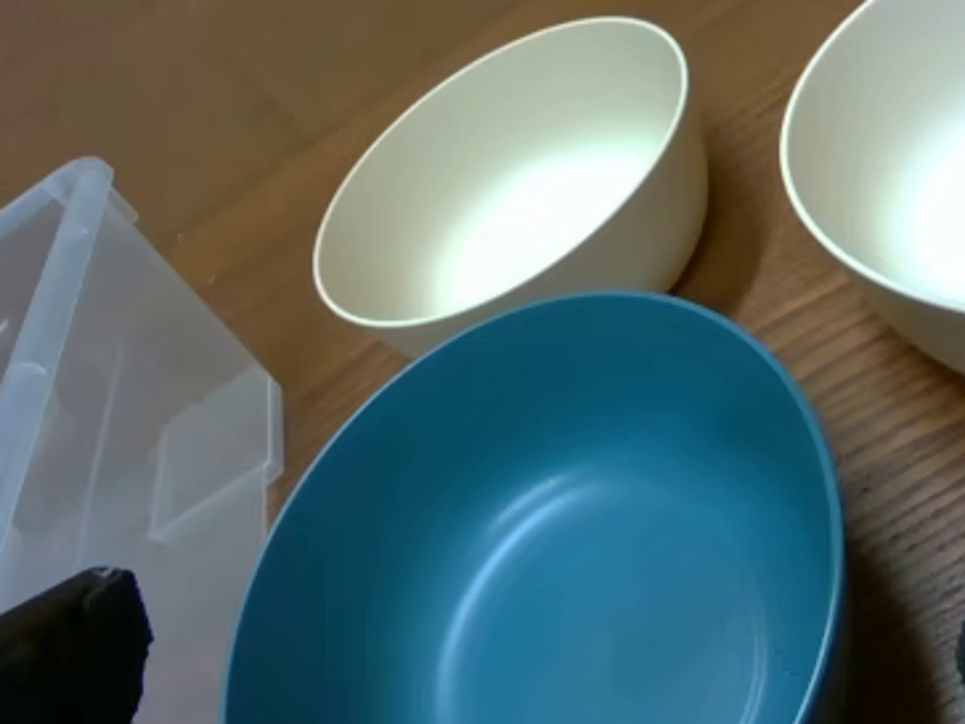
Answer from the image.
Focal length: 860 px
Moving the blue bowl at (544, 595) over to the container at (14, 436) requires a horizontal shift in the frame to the left.
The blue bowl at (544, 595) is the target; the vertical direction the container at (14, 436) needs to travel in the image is down.
